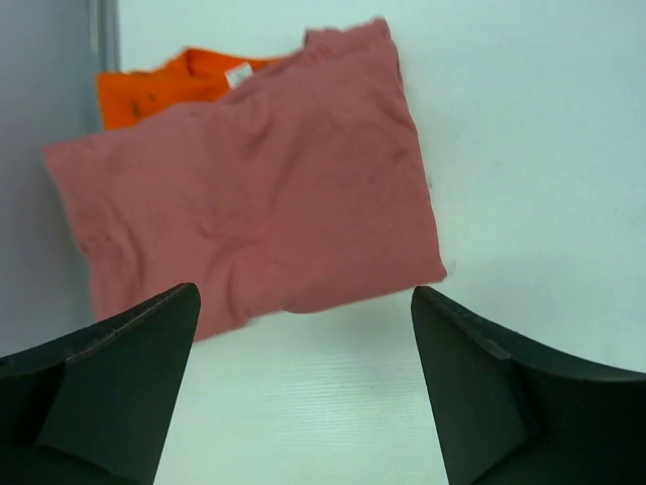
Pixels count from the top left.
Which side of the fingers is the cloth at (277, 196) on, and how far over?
3.2 centimetres left.
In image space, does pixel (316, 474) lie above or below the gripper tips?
Below.
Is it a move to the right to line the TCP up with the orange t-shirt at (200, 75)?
No.
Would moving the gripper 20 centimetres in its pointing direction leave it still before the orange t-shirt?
Yes.
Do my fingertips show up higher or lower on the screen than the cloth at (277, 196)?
Lower.
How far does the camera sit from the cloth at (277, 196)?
34.0 centimetres.
